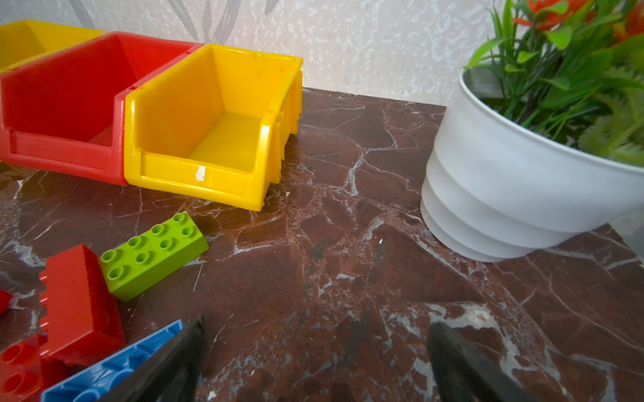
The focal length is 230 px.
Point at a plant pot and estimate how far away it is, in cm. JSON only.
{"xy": [505, 187], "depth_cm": 13.9}
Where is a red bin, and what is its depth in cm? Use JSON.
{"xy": [66, 149], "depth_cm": 19.8}
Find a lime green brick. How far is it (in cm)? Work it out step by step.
Position in the image: (152, 256)
Opposite edges: (139, 235), (164, 277)
Size in pixels = √((164 − 139)² + (277 − 235)²) = 49 px
True size ≈ 3.5 cm
Depth = focal length × true size ÷ size in pixels = 230 × 3.5 ÷ 49 = 16.4 cm
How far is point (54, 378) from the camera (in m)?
0.12
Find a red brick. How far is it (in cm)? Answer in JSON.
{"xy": [82, 306], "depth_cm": 13.2}
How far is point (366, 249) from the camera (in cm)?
20.2
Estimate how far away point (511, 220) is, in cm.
14.9
